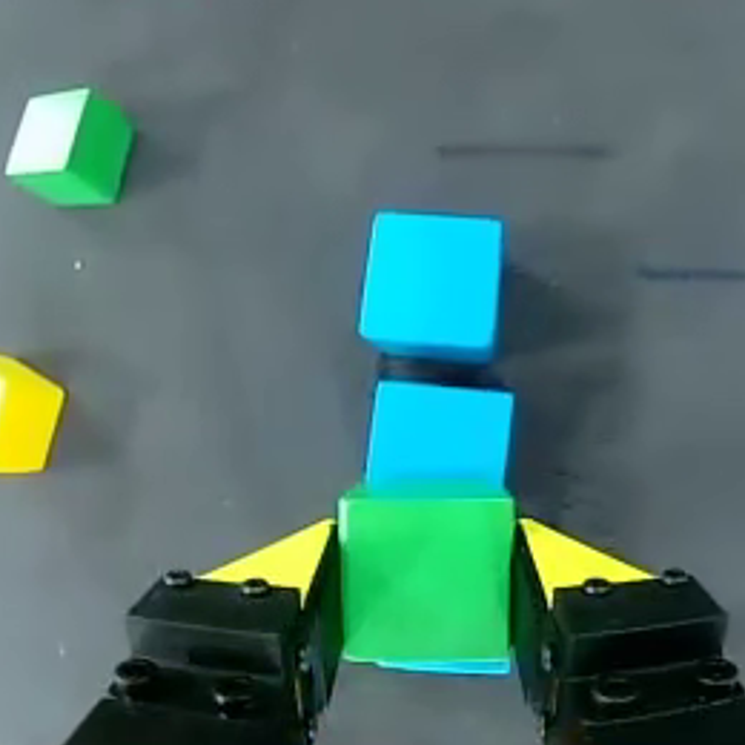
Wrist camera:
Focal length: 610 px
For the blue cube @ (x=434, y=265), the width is 3.0 cm.
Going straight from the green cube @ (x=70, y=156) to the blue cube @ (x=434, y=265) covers 12.0 cm.
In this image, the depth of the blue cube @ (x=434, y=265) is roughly 13.7 cm.
